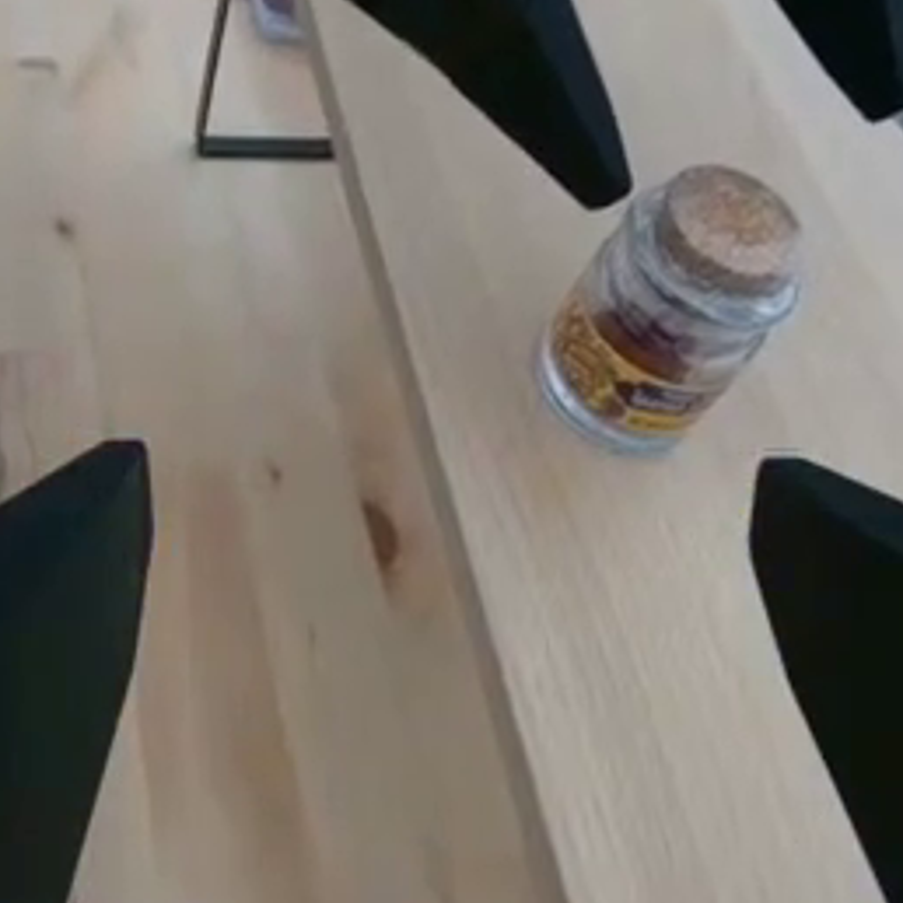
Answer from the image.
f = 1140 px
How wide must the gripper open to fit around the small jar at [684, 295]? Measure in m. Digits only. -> 0.038
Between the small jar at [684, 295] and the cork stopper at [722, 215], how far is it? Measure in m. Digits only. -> 0.018
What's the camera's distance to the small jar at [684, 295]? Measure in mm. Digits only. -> 228
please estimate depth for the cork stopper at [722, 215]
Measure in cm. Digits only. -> 23.0
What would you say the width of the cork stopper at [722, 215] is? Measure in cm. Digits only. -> 2.9
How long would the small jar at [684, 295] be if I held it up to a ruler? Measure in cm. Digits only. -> 6.6
